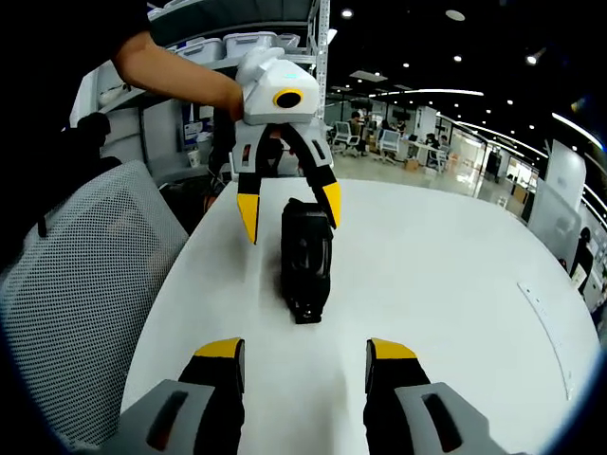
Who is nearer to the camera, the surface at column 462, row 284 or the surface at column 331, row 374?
The surface at column 331, row 374

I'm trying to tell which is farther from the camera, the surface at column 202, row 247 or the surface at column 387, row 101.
The surface at column 387, row 101

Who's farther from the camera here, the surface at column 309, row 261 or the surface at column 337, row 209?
The surface at column 337, row 209

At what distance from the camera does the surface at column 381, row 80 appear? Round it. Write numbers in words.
Three hundred sixty-two centimetres

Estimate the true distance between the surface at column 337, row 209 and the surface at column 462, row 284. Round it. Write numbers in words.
Twenty-one centimetres

